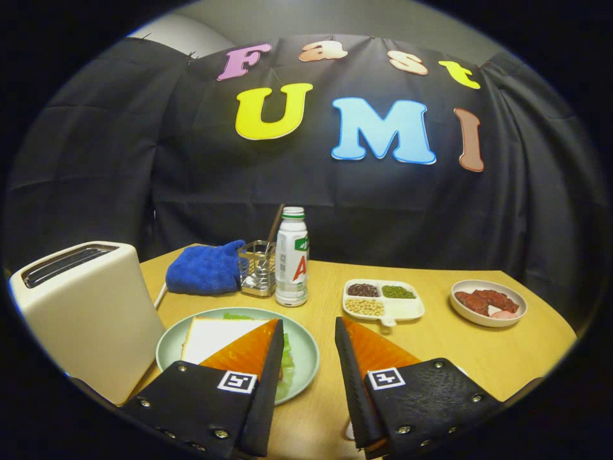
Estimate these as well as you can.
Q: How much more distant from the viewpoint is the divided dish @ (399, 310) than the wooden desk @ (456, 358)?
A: 14.4cm.
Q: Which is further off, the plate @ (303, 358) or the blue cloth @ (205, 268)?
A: The blue cloth.
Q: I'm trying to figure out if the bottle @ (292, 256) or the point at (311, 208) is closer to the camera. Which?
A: The bottle @ (292, 256).
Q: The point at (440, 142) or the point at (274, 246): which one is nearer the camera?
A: The point at (274, 246).
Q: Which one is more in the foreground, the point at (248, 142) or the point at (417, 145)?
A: The point at (417, 145).
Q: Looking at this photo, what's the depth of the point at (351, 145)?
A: 62.8cm.
